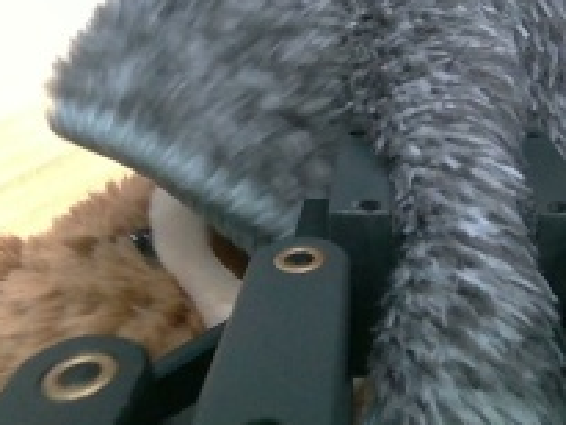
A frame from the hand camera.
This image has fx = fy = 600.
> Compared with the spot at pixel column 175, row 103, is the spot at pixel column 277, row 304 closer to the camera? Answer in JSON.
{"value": true}
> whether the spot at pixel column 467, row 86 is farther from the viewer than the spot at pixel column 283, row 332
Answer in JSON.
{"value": true}
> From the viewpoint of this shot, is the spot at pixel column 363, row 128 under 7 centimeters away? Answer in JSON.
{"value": false}
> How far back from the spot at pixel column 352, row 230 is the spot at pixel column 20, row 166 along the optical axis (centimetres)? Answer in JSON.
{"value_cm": 20.5}
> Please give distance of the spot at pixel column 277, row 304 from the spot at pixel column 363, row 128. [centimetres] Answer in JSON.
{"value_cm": 4.2}
